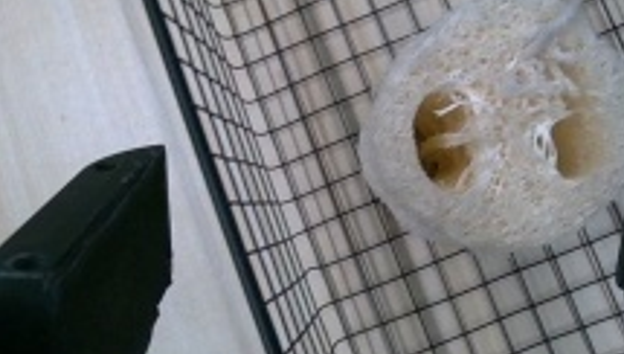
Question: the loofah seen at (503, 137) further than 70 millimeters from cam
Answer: Yes.

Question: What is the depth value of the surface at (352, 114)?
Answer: 23.2 centimeters.

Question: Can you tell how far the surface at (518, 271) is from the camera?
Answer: 22.1 centimeters.

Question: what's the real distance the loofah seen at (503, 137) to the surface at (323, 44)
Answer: 10.5 centimeters.

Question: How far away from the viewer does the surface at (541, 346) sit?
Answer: 22.0 centimeters.

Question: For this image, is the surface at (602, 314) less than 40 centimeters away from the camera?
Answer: Yes.

